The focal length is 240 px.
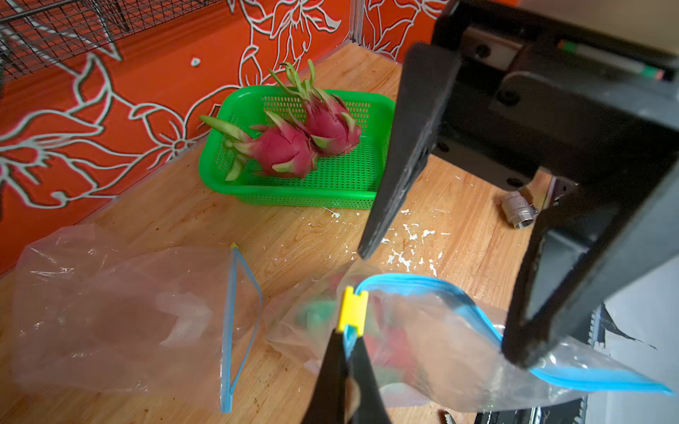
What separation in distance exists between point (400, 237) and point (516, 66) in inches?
15.73

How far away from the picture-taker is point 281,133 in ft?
1.44

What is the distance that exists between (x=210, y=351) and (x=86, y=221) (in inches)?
13.48

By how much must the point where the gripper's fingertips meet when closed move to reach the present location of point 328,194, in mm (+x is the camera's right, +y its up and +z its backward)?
(-25, 68, -303)

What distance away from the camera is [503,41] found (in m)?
0.09

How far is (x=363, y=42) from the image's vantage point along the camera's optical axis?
2.879 feet

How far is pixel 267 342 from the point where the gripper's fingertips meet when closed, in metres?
0.33

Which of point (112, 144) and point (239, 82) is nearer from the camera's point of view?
point (112, 144)

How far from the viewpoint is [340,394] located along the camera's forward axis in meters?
0.06

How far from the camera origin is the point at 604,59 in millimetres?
81

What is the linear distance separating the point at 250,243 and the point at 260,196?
3.37 inches

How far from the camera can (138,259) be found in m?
0.41

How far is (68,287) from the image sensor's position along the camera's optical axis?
387 mm

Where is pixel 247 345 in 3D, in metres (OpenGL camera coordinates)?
(-0.148, -0.201, -0.364)

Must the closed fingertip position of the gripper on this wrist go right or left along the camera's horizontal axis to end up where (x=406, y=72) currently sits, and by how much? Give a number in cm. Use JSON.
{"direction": "right", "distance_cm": 2.7}

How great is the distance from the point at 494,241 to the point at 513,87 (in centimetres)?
46.6

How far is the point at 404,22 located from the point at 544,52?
843mm

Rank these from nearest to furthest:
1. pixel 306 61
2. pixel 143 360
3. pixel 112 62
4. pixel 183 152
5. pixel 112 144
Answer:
pixel 143 360, pixel 112 62, pixel 112 144, pixel 183 152, pixel 306 61

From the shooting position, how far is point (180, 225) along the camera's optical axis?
45.1cm

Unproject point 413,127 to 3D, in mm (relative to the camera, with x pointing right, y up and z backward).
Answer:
(30, 31, -101)

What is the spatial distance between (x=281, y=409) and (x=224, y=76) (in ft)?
2.03

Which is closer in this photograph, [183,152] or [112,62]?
[112,62]

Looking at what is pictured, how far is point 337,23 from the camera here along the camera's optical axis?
0.77 metres

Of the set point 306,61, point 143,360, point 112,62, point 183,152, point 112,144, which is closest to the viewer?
point 143,360

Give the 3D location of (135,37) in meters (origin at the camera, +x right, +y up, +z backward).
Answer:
(-0.345, 0.260, -0.392)

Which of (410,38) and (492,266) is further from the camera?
(410,38)

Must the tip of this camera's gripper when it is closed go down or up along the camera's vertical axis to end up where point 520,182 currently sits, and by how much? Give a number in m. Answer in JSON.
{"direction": "up", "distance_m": 0.063}
